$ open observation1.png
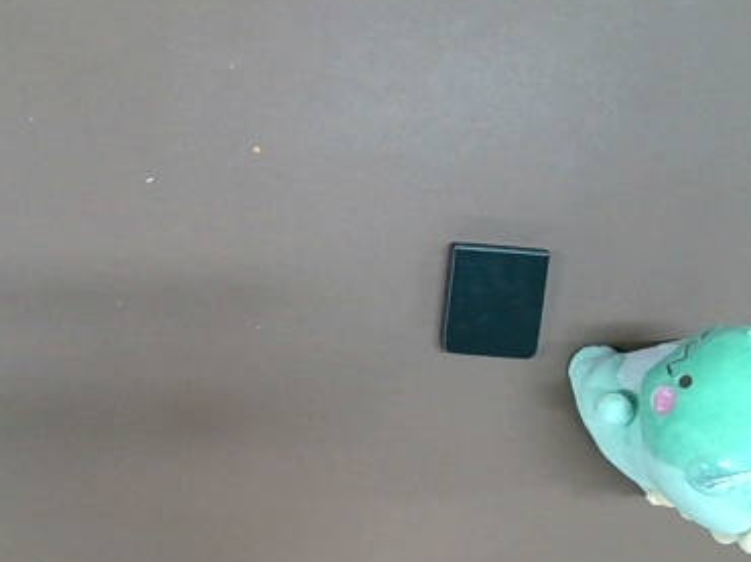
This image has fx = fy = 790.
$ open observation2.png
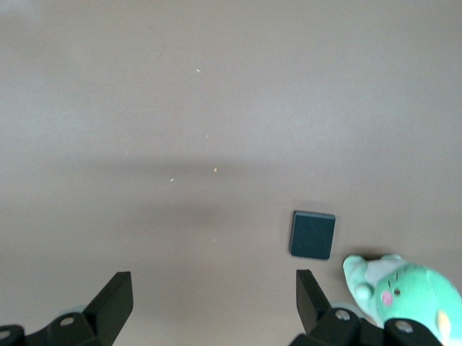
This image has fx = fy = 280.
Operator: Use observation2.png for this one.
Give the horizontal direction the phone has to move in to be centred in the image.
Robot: left
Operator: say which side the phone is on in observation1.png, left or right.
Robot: right
